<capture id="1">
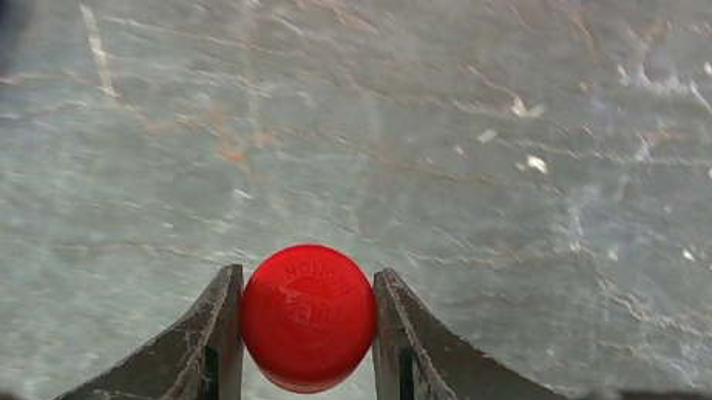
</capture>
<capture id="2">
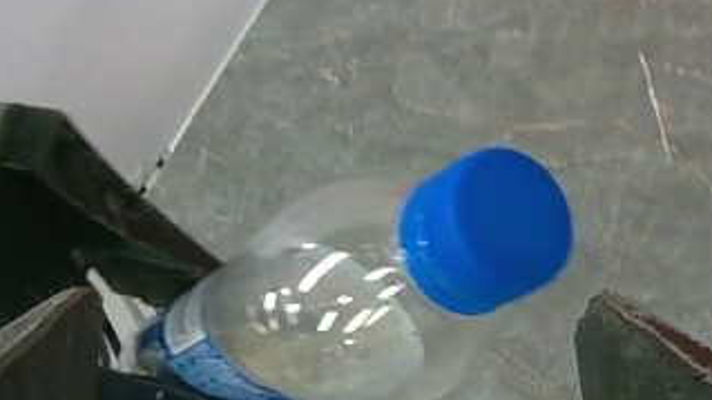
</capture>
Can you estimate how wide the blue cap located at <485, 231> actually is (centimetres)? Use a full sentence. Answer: Side to side, the width of the blue cap located at <485, 231> is about 3.4 centimetres.
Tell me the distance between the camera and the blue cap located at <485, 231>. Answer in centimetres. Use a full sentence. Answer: The distance between the camera and the blue cap located at <485, 231> comes out to 16.4 centimetres.
